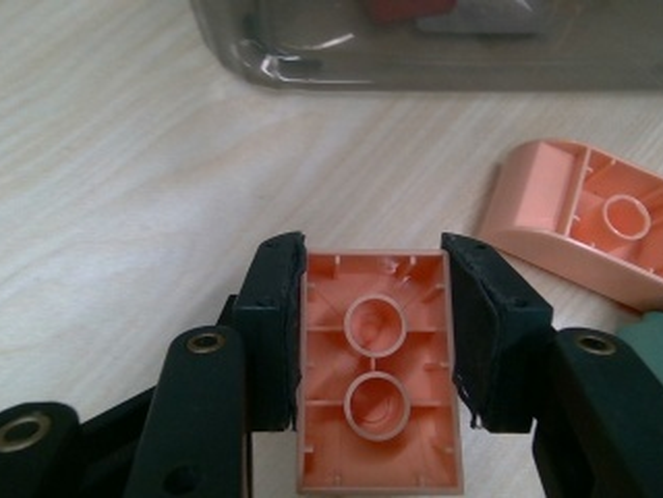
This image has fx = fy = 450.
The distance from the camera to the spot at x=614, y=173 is 5.0 inches.
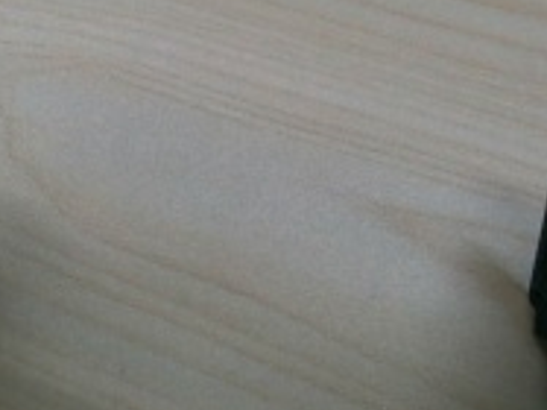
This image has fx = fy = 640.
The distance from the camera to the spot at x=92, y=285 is 3.9 inches.
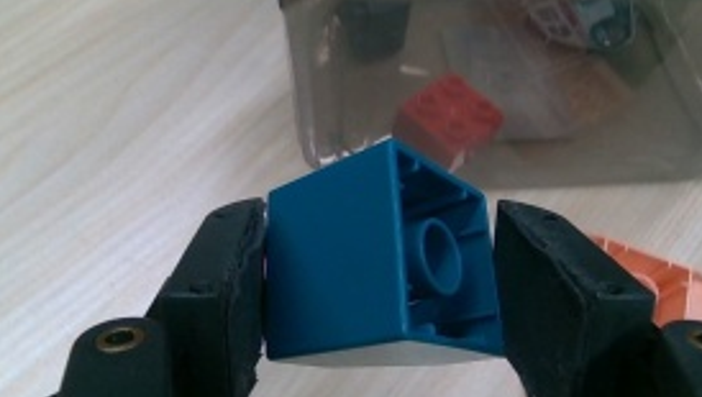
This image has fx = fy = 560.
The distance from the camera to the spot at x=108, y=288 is 8.2 inches.
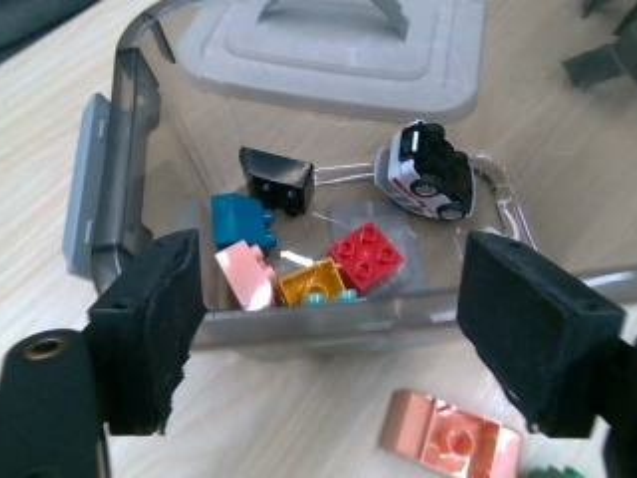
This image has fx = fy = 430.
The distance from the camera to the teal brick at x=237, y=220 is 9.9 inches.
